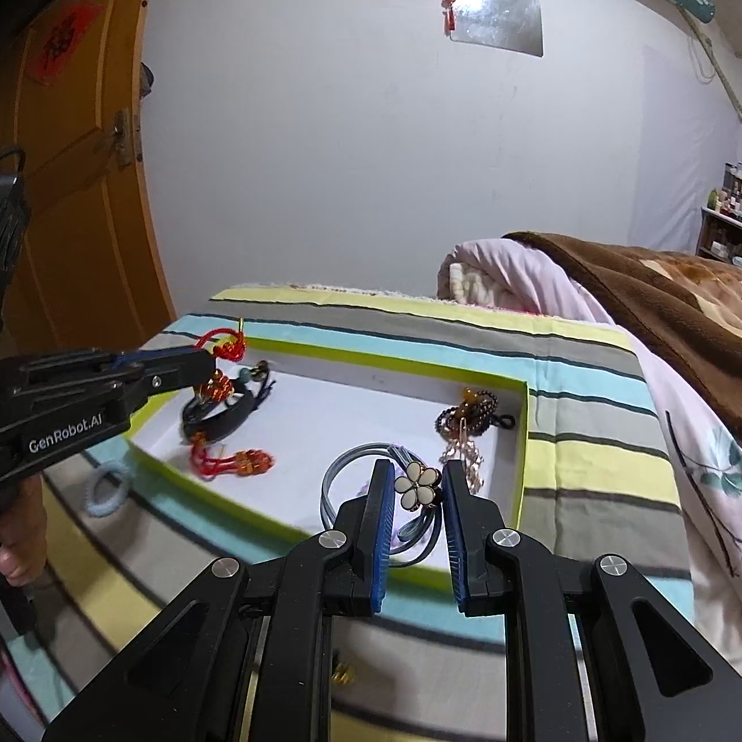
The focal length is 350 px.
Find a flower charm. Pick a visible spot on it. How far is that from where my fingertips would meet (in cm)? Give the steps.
Where the fingertips would meet: pixel (417, 480), depth: about 12.9 cm
Flower charm: pixel (418, 483), depth: about 11.5 cm
Forward = object depth - fingertip depth = 11.5 - 12.9 = -1.4 cm
Right of the fingertips: about 0.0 cm
Down from the fingertips: about -0.3 cm
Straight-line distance = sqrt(forward^2 + right^2 + down^2) = sqrt((-1.4)^2 + 0.0^2 + (-0.3)^2) = 1.4 cm
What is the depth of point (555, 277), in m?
0.52
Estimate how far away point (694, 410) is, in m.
0.31
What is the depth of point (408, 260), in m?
1.33
